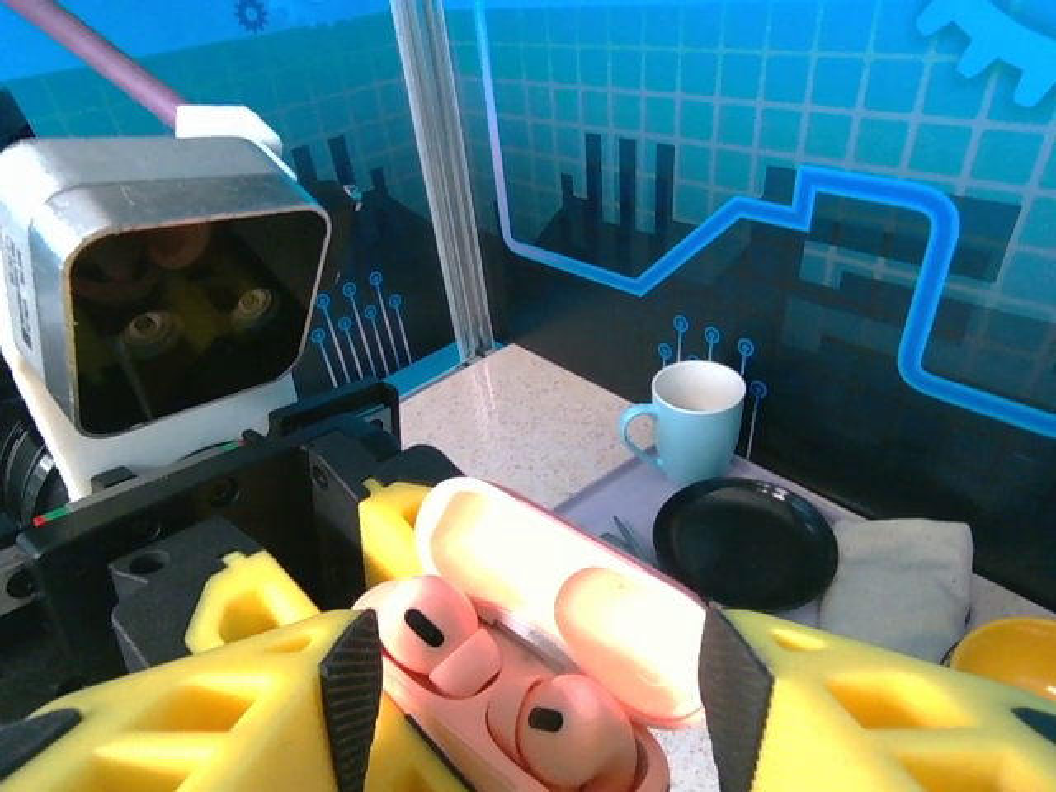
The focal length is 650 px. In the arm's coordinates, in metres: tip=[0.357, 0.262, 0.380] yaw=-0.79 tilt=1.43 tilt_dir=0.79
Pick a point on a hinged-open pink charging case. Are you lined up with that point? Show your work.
Hinged-open pink charging case: at (611, 611)
Going straight down, the gripper lands at: (544, 675)
Offset right in the picture ~ 0.011 m
Offset up in the picture ~ 0.010 m
Picture right, in the arm's axes = (cos(yaw), sin(yaw)) = (cos(-0.79), sin(-0.79)) = (0.704, -0.710)
Picture up, in the arm's axes = (-sin(yaw), cos(yaw)) = (0.710, 0.704)
Move = offset right * picture right + offset up * picture up = 0.011 * (0.704, -0.710) + 0.010 * (0.710, 0.704) = (0.015, -0.001) m
New position = tip + move = (0.357, 0.262) + (0.015, -0.001) = (0.372, 0.261) m
Distance to move = sqrt(0.015**2 + (-0.001)**2) = 0.015 m
Lined up (within 0.02 m)? 0.015 < 0.02, so yes
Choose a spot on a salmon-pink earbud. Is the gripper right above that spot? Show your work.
Salmon-pink earbud: at (578, 743)
Going straight down, the gripper lands at: (544, 675)
Offset right in the picture ~ 0.005 m
Offset up in the picture ~ -0.009 m
Picture right, in the arm's axes = (cos(yaw), sin(yaw)) = (cos(-0.79), sin(-0.79)) = (0.704, -0.710)
Picture up, in the arm's axes = (-sin(yaw), cos(yaw)) = (0.710, 0.704)
Move = offset right * picture right + offset up * picture up = 0.005 * (0.704, -0.710) + (-0.009) * (0.710, 0.704) = (-0.003, -0.010) m
New position = tip + move = (0.357, 0.262) + (-0.003, -0.010) = (0.354, 0.252) m
Distance to move = sqrt((-0.003)**2 + (-0.010)**2) = 0.010 m
Lined up (within 0.02 m)? 0.010 < 0.02, so yes
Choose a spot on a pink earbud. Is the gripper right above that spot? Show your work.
Pink earbud: at (431, 631)
Going straight down, the gripper lands at: (544, 675)
Offset right in the picture ~ -0.017 m
Offset up in the picture ~ 0.006 m
Picture right, in the arm's axes = (cos(yaw), sin(yaw)) = (cos(-0.79), sin(-0.79)) = (0.704, -0.710)
Picture up, in the arm's axes = (-sin(yaw), cos(yaw)) = (0.710, 0.704)
Move = offset right * picture right + offset up * picture up = -0.017 * (0.704, -0.710) + 0.006 * (0.710, 0.704) = (-0.008, 0.016) m
New position = tip + move = (0.357, 0.262) + (-0.008, 0.016) = (0.349, 0.278) m
Distance to move = sqrt((-0.008)**2 + 0.016**2) = 0.018 m
Lined up (within 0.02 m)? 0.018 < 0.02, so yes
